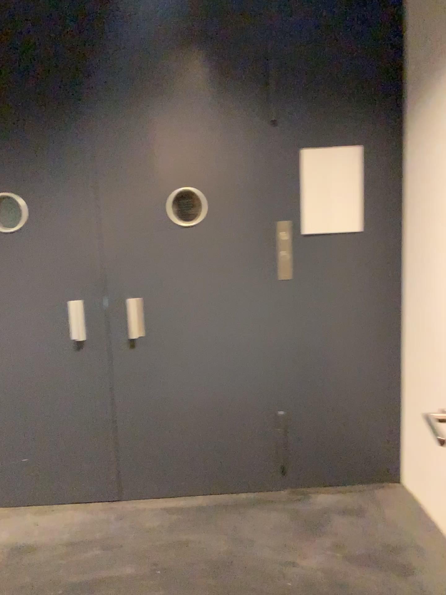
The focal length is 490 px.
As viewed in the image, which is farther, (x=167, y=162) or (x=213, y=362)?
(x=213, y=362)

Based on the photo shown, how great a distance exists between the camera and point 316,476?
101 inches

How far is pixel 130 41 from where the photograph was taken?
2188 millimetres

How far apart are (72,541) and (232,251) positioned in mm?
1528

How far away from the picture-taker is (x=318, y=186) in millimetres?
2328

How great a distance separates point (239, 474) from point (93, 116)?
1.89 meters

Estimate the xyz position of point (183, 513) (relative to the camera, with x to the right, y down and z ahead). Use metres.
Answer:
(-0.19, 1.04, 2.37)

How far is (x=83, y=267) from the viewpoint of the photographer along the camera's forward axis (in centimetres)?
234

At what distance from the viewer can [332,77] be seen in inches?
87.9

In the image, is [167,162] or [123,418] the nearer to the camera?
[167,162]

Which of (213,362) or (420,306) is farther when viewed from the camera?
(213,362)

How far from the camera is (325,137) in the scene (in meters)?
2.28

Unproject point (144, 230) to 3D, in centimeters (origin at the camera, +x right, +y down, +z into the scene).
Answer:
(-38, -31, 234)

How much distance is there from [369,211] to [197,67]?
1.03 metres

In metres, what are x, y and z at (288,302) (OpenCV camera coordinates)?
(0.31, 0.03, 2.43)

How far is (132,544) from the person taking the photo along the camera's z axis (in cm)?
222

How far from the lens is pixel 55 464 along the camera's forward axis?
2.50 meters

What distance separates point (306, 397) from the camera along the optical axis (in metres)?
2.51

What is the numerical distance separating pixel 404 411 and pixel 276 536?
2.93 feet

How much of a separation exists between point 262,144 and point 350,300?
0.86 meters

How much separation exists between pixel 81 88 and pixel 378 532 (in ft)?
7.70
